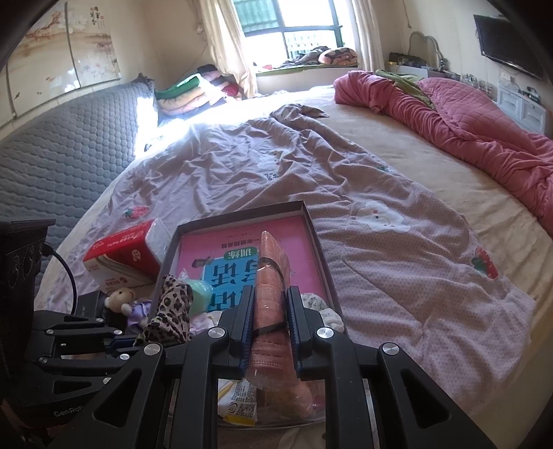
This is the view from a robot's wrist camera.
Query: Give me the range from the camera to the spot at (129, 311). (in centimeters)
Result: 24.3 cm.
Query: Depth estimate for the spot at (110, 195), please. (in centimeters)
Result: 68.8 cm.
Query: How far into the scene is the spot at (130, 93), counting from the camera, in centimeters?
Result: 105.9 cm.
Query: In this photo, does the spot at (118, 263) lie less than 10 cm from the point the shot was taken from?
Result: Nope.
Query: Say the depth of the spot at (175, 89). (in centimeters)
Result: 140.0 cm.
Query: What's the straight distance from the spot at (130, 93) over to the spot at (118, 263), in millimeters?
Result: 1577 mm.
